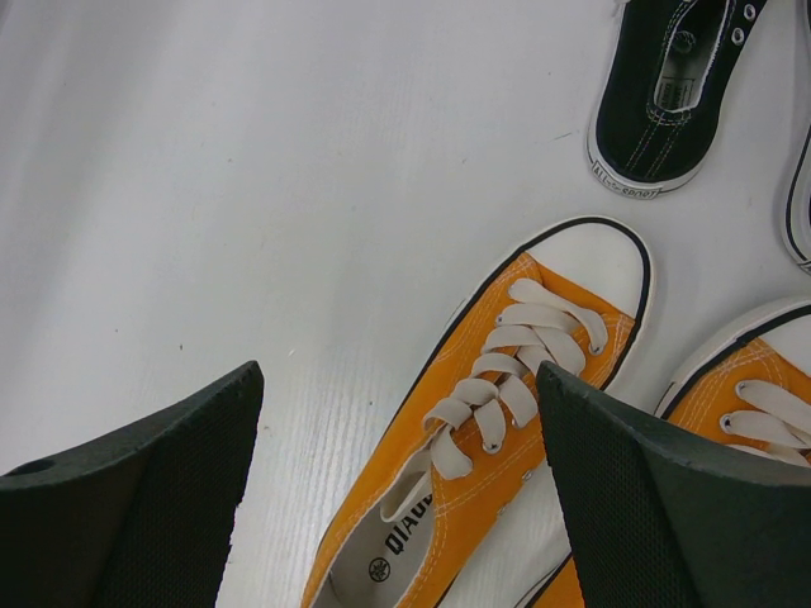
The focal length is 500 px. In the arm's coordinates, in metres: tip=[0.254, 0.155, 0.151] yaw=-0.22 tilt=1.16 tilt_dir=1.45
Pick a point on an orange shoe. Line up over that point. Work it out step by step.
Orange shoe: pixel (567, 300)
Where the gripper would land: (434, 397)
Offset right in the picture ≈ 0.062 m
Offset up in the picture ≈ 0.046 m
Picture right, in the arm's axes = (cos(yaw), sin(yaw)) = (cos(-0.22), sin(-0.22)) = (0.976, -0.218)
Picture up, in the arm's axes = (-sin(yaw), cos(yaw)) = (0.218, 0.976)
Move = offset right · picture right + offset up · picture up = 0.062 · (0.976, -0.218) + 0.046 · (0.218, 0.976) = (0.071, 0.031) m
Goal = tip + move = (0.254, 0.155) + (0.071, 0.031) = (0.325, 0.186) m
Length of the move = √(0.071² + 0.031²) = 0.077 m
Already lined up (within 0.02 m)? 0.077 ≥ 0.02, so no
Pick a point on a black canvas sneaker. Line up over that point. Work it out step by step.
Black canvas sneaker: pixel (654, 123)
Where the gripper would land: (434, 397)
Offset right in the picture ≈ 0.104 m
Offset up in the picture ≈ 0.120 m
Picture right, in the arm's axes = (cos(yaw), sin(yaw)) = (cos(-0.22), sin(-0.22)) = (0.976, -0.218)
Picture up, in the arm's axes = (-sin(yaw), cos(yaw)) = (0.218, 0.976)
Move = offset right · picture right + offset up · picture up = 0.104 · (0.976, -0.218) + 0.120 · (0.218, 0.976) = (0.128, 0.094) m
Goal = tip + move = (0.254, 0.155) + (0.128, 0.094) = (0.382, 0.249) m
Length of the move = √(0.128² + 0.094²) = 0.159 m
Already lined up (within 0.02 m)? 0.159 ≥ 0.02, so no
